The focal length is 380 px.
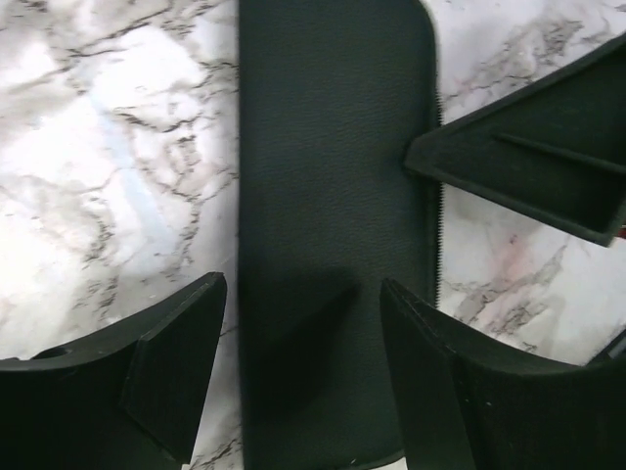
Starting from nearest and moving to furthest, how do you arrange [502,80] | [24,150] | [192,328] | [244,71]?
[192,328] < [24,150] < [244,71] < [502,80]

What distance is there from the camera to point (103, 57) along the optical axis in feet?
0.48

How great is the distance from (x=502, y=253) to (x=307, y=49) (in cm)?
15.8

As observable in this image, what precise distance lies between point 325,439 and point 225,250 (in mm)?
94

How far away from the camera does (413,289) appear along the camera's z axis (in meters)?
0.18

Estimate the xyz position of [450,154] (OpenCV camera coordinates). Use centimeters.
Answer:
(5.6, -3.5, 15.7)

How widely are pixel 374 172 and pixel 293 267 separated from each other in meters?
0.06

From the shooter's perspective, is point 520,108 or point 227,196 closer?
point 520,108

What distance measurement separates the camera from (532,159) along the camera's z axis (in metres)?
0.14

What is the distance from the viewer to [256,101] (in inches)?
6.32

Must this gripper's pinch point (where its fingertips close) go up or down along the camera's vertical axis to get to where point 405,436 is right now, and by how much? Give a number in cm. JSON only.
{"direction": "down", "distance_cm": 3.8}

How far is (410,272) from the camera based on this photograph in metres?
0.18

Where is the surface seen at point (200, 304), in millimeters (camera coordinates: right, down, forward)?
(-36, 20, 119)

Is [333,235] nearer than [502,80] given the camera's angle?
Yes

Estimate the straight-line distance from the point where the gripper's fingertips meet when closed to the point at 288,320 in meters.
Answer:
0.02

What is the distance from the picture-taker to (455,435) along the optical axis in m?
0.07

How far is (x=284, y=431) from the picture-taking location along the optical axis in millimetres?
164

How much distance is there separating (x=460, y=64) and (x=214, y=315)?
0.19 metres

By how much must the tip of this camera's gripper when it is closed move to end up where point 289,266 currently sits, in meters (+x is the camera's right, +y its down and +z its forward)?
(-0.005, -0.007, 0.013)

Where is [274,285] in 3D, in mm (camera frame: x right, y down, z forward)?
(-17, 19, 161)

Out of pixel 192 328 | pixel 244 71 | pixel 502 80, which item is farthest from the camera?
pixel 502 80

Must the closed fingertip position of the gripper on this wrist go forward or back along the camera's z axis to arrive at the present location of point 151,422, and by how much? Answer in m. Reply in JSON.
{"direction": "back", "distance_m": 0.063}

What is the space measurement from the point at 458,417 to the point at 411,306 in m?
0.04

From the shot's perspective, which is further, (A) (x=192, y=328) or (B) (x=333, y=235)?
(B) (x=333, y=235)

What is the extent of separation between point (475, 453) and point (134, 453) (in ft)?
0.22

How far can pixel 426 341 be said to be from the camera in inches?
3.51

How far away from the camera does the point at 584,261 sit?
254mm
